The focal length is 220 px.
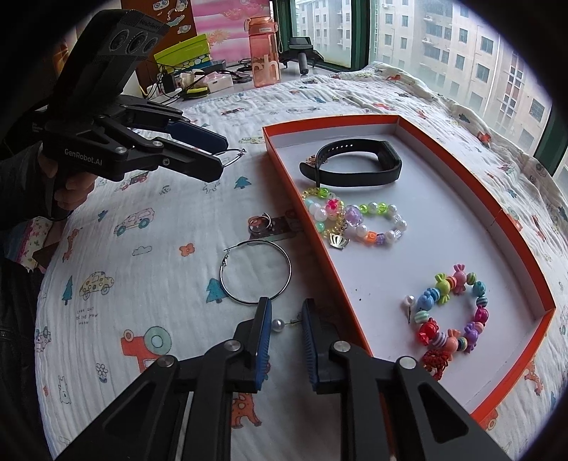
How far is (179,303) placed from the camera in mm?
134

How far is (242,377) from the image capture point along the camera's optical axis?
6.5cm

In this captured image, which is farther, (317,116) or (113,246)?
(317,116)

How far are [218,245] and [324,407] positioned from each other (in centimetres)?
13.2

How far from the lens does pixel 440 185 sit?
7.34 inches

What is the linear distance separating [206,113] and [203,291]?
366 millimetres

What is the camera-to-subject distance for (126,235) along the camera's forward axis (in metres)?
0.173

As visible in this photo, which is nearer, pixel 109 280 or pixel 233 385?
pixel 233 385

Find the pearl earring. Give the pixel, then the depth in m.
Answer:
(278, 325), 0.123 m

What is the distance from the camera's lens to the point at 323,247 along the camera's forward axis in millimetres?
117

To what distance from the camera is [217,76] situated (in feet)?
1.585

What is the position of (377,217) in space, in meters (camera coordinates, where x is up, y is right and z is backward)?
(0.022, 0.074, -0.165)

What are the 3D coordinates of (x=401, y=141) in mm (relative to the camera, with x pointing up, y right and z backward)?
(138, 154, -237)

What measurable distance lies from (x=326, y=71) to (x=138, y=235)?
827 mm

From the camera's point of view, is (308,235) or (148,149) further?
(308,235)

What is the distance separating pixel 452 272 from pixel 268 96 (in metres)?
0.416

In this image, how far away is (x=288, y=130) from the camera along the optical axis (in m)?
0.220

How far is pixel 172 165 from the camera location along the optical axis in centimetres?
12.1
